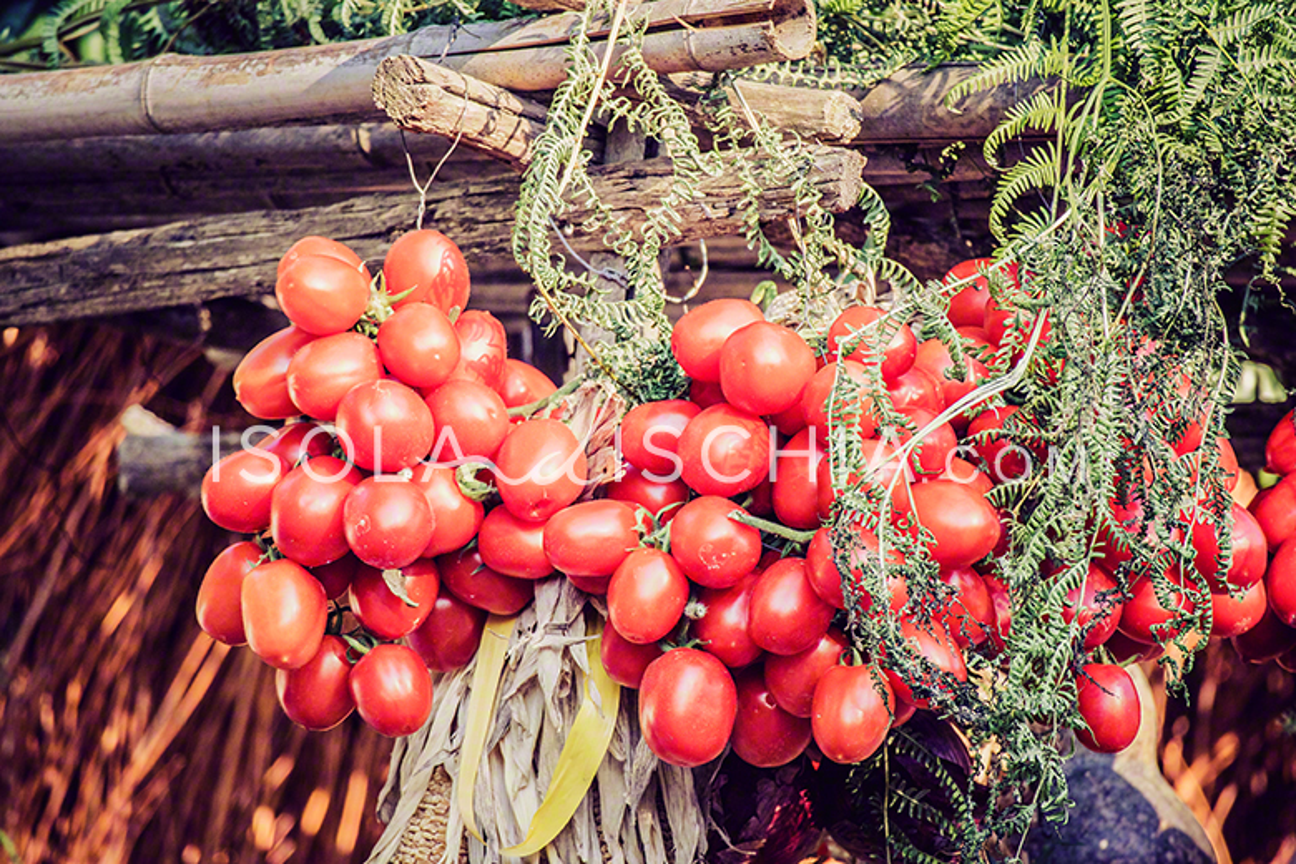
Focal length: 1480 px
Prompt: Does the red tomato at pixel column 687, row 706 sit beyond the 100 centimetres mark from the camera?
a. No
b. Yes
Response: a

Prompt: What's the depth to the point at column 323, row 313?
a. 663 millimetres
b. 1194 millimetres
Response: a

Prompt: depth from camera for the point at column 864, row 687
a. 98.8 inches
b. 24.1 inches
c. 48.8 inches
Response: b

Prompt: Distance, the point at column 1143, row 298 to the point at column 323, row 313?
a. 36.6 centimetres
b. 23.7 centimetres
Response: a

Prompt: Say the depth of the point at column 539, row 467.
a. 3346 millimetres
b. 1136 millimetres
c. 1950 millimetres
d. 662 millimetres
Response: d

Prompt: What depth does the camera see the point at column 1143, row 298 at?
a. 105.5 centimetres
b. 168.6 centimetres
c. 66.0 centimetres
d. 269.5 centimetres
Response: c

